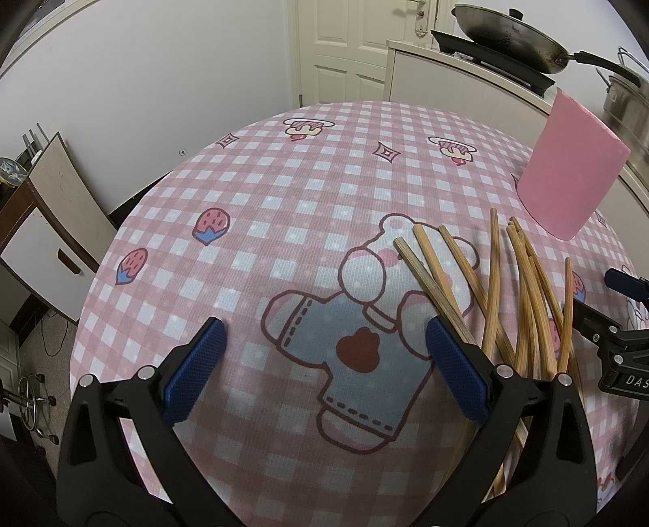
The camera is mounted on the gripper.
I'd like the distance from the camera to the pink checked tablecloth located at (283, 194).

Approx. 16.6 cm

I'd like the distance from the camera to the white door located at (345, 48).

Approx. 92.2 cm

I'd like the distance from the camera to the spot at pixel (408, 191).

Approx. 16.8 cm

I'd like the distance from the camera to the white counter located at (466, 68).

Approx. 31.3 cm

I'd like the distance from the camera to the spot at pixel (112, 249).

Approx. 13.9 cm

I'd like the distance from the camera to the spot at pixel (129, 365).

Approx. 9.3 cm

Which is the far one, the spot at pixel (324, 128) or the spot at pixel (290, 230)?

The spot at pixel (324, 128)

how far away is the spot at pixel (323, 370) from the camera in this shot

Approx. 10.0 cm

